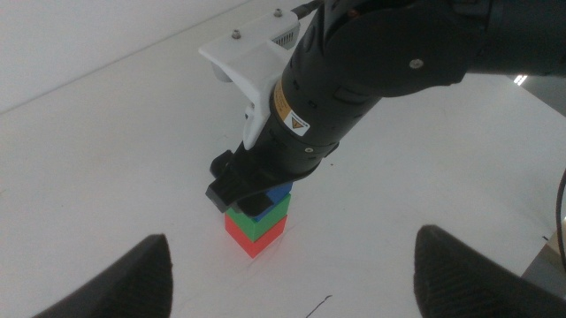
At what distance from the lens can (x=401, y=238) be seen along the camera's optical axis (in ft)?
1.645

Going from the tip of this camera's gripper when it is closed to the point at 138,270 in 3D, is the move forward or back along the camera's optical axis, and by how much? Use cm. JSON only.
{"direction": "back", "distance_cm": 2.4}

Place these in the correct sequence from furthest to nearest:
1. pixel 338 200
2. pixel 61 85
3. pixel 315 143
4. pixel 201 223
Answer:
pixel 61 85 > pixel 338 200 > pixel 201 223 > pixel 315 143

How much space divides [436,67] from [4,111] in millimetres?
578

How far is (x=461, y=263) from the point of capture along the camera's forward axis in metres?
0.092

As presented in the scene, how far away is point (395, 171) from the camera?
1.839ft

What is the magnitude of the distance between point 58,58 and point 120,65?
0.357 ft

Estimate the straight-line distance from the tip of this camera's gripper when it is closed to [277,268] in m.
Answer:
0.364

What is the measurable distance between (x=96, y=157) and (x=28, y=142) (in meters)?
0.098

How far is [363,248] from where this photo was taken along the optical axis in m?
0.490

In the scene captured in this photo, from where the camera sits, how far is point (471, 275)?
3.44 inches

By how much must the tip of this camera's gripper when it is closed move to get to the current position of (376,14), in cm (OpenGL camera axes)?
(3.5, 9.2, -5.4)

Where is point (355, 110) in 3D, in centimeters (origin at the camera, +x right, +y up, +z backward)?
(4.0, 2.9, -23.1)

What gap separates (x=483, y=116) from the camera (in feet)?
2.077

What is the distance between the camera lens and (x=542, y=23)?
0.161 metres

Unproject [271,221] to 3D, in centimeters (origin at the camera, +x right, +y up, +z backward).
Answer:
(-1.7, -6.4, -42.3)

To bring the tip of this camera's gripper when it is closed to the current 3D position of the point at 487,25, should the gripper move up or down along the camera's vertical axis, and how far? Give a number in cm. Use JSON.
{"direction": "up", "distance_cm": 8.5}

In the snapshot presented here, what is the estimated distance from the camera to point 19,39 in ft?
1.614

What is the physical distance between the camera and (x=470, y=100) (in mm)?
652

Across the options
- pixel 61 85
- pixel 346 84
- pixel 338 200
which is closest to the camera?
pixel 346 84

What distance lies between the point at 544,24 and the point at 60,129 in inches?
23.03

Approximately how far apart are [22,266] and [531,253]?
1.989 feet

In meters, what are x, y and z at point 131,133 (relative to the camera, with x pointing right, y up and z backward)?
(-0.221, 0.039, -0.570)

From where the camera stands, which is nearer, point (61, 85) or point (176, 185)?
point (176, 185)

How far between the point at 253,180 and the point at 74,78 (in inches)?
16.59

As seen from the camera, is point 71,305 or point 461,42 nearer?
point 71,305

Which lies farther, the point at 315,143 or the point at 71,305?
the point at 315,143
